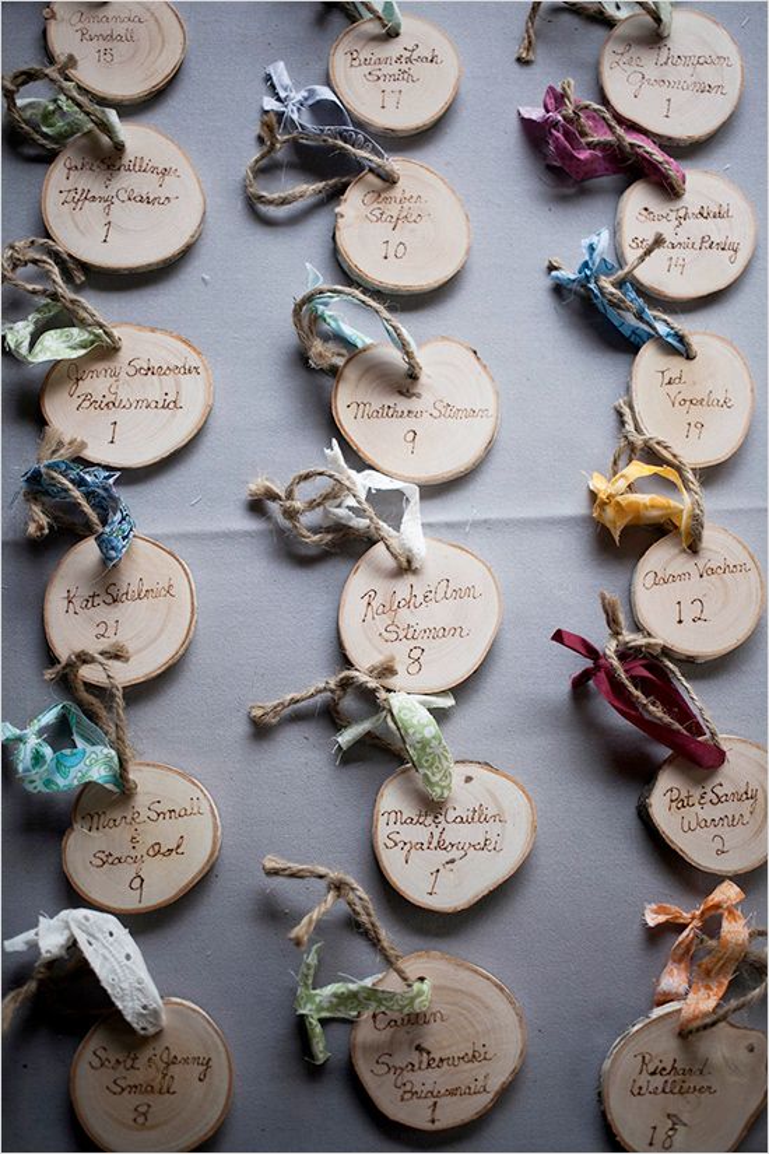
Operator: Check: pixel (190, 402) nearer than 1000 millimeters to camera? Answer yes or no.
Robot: Yes
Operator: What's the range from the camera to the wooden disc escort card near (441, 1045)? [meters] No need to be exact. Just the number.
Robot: 0.65
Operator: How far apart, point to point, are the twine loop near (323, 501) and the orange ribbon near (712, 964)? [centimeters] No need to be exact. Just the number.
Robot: 22
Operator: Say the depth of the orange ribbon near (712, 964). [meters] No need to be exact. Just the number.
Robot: 0.65
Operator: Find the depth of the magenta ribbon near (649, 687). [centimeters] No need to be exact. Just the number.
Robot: 68
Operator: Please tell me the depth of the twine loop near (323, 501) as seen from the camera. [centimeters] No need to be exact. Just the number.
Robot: 69
